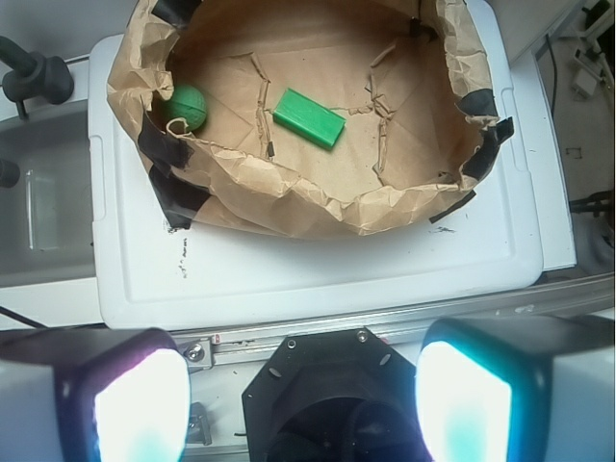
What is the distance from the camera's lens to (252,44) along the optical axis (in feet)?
0.979

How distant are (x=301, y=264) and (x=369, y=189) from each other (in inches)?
3.58

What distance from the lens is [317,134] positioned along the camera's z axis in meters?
0.283

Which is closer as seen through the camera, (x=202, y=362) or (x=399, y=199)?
(x=399, y=199)

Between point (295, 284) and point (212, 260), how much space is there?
7.8 centimetres

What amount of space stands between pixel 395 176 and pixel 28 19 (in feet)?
1.243

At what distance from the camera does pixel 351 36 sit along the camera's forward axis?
0.973 feet

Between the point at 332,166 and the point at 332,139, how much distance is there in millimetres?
24

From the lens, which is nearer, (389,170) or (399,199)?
(399,199)

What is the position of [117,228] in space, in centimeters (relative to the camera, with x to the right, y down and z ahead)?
(-16.2, -0.7, 28.9)

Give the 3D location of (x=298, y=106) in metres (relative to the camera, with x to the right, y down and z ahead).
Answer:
(0.006, -0.116, 0.283)

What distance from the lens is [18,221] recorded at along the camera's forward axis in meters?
0.295

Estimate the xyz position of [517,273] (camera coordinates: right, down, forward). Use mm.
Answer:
(205, 35, 279)

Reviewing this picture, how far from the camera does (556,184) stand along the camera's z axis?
0.929 feet

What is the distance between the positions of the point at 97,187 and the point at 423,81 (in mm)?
323

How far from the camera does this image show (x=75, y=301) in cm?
28.9

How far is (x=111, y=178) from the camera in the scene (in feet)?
0.960

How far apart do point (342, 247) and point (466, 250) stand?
0.113 metres

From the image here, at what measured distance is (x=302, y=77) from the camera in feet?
0.973

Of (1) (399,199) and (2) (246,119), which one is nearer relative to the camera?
(1) (399,199)

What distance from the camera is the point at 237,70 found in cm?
29.8
